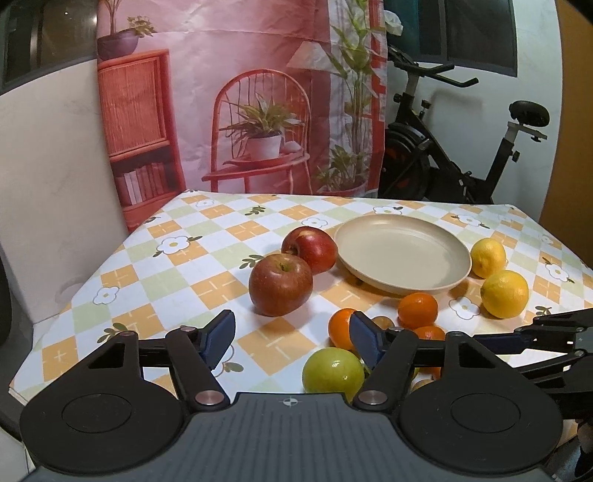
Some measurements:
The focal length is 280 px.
the printed pink backdrop @ (241,93) distance from lens (millimetres)	806
est. distance the beige plate @ (404,256) to the exercise bike @ (439,154) (millimetres)	1131
distance camera to the point at (201,393) (millimetres)	62
farther-by the exercise bike @ (439,154) vs the beige plate @ (404,256) (millimetres)	829
the point at (395,94) observed depth (millimetres)	1253
greater camera distance (the point at (460,55), the point at (188,313))	point at (460,55)
point-to-point distance the point at (314,306)–the printed pink backdrop @ (241,93) (millimetres)	793
